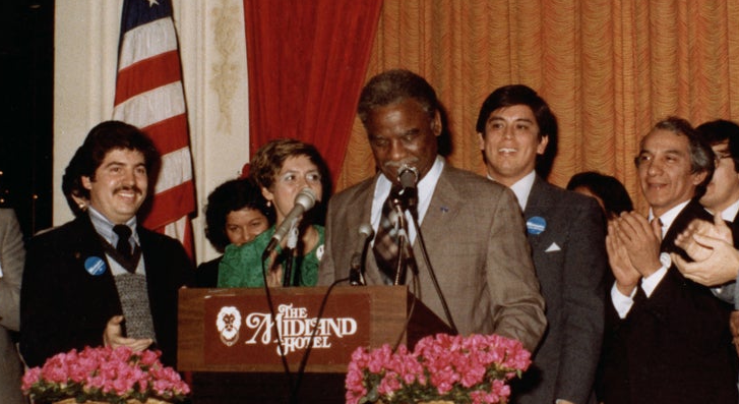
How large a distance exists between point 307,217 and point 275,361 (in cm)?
183

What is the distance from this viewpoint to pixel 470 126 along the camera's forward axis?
593 cm

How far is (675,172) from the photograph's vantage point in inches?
161

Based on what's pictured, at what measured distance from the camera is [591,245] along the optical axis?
384 centimetres

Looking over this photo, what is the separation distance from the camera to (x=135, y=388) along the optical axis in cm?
260

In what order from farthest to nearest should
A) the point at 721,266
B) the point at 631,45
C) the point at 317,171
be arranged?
1. the point at 631,45
2. the point at 317,171
3. the point at 721,266

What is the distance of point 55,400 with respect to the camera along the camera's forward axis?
8.58 feet

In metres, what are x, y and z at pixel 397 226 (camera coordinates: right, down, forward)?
(0.08, 0.06, 2.98)

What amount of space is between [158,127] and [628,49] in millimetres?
2460

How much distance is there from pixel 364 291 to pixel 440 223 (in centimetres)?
79

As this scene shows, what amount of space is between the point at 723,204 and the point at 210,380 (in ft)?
8.32

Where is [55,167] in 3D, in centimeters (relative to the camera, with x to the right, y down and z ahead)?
(-176, -19, 631)

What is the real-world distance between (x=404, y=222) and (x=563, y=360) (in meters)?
1.32

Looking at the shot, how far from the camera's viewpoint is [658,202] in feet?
13.3

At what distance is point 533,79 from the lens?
585 centimetres

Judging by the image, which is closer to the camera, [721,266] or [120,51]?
[721,266]

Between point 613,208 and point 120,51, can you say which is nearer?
point 613,208

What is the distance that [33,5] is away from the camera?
22.7 feet

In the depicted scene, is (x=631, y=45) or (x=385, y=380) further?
(x=631, y=45)

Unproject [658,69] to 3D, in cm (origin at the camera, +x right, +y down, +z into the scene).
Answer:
(145, -66, 563)

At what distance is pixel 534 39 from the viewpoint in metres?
5.88

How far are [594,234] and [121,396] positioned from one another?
1892mm

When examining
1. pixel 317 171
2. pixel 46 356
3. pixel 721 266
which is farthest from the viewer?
pixel 317 171
